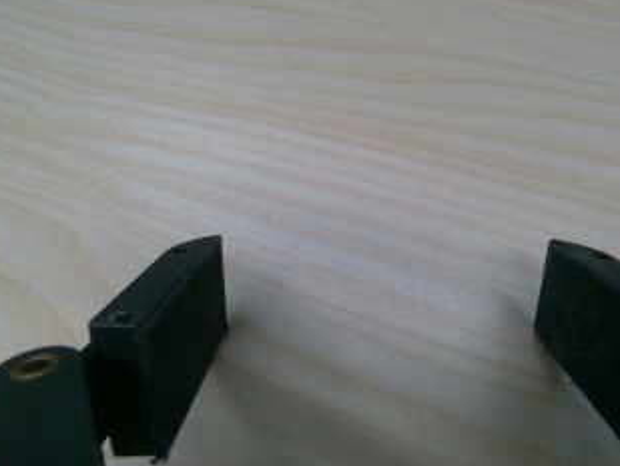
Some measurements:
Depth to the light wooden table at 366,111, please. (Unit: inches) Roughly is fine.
Looks like 5 in.
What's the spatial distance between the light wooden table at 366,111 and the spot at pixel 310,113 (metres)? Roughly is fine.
~0.02 m
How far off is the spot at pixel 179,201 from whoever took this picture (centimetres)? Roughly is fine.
The depth is 12 cm.
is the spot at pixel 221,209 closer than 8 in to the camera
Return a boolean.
True
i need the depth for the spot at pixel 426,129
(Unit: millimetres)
132 mm.
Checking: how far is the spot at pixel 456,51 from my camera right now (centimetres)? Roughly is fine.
15 cm.
